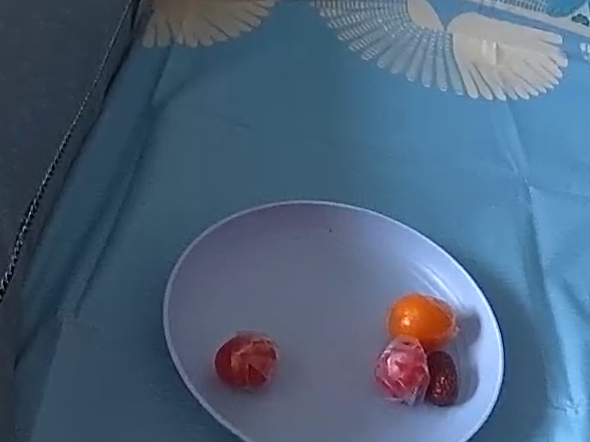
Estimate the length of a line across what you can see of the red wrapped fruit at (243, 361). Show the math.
Real size ≈ 3.3 cm
Edge pixels: (214, 361), (277, 361)
Size in the image = 277 - 214 = 63 px
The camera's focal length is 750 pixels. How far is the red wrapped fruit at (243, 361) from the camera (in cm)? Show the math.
Distance = focal length · real size / size in the image = 750 · 3.3 / 63 = 39.3 cm
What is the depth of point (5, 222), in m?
0.387
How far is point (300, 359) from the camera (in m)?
0.415
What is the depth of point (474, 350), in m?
0.422
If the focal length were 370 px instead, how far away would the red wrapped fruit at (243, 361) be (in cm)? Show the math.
Distance = focal length · real size / size in the image = 370 · 3.3 / 63 = 19.4 cm
